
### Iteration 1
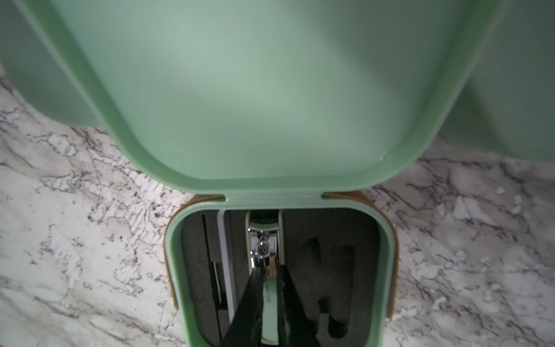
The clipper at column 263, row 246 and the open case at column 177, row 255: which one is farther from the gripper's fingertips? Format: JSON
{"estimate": "open case"}

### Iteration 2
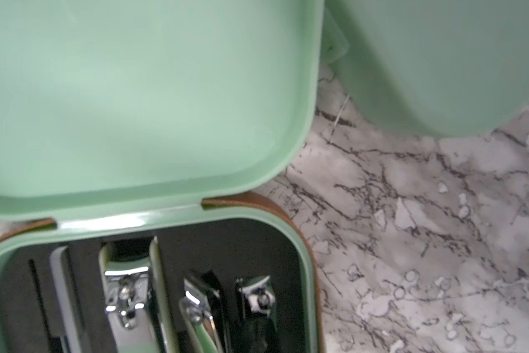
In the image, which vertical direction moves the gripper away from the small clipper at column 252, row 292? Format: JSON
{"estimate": "down"}
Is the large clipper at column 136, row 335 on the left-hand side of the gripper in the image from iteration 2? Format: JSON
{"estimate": true}
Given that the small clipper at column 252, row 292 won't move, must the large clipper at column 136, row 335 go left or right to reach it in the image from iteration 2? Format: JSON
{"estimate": "right"}
